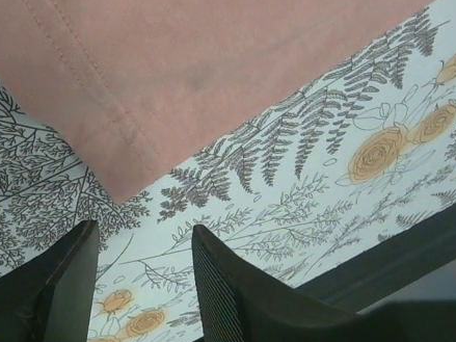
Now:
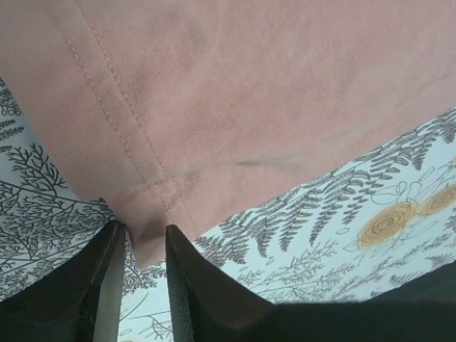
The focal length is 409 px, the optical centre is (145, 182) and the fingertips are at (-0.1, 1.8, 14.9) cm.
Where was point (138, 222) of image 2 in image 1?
[101, 157]
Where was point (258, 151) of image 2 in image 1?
[200, 58]
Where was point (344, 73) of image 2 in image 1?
out of view
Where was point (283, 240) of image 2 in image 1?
[266, 173]
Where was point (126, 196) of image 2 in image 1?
[80, 123]
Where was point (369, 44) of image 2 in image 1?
out of view
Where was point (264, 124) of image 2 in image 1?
[202, 28]
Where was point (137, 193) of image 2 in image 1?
[90, 115]
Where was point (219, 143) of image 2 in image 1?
[157, 50]
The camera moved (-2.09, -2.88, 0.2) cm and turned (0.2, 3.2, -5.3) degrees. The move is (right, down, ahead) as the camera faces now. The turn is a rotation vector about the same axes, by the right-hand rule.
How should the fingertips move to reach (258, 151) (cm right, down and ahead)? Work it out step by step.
Match in image 1: (200, 58)
Lens distortion: small
Without the rotation = (200, 58) rotated by (-0.2, -3.2, 5.3) degrees = (188, 65)
Parallax in y = 65 - 151 = -86 px
Pixels from centre = 65 - 182 = -117 px
Depth = (focal length · move down - pixels from centre · move ahead) / parallax = (409 · (-2.88) - (-117) · 0.2) / (-86) = (-1177.92 - (-23.4)) / (-86) = -1154.52 / (-86) = 13.4 cm
Right of the camera = (x - centre x) · depth / focal length = (258 - 145) · 13.4 / 409 = 3.7 cm
Down from the camera = (y - centre y) · depth / focal length = (151 - 182) · 13.4 / 409 = -1.0 cm
Offset = (right, down, depth) - fingertips = (3.7, -1.0, 13.4) - (-0.1, 1.8, 14.9) = (3.8, -2.8, -1.5) cm
Between the fingers? no
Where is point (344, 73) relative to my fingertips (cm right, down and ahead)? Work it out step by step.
Match in image 1: out of view, so can't triangulate
Estimated depth ≈ 13.6 cm
Right of the camera = (x - centre x) · depth / focal length = (344 - 145) · 13.6 / 409 = 6.6 cm
Down from the camera = (y - centre y) · depth / focal length = (73 - 182) · 13.6 / 409 = -3.6 cm
Offset = (right, down, depth) - fingertips = (6.6, -3.6, 13.6) - (-0.1, 1.8, 14.9) = (6.7, -5.4, -1.3) cm
Between the fingers? no
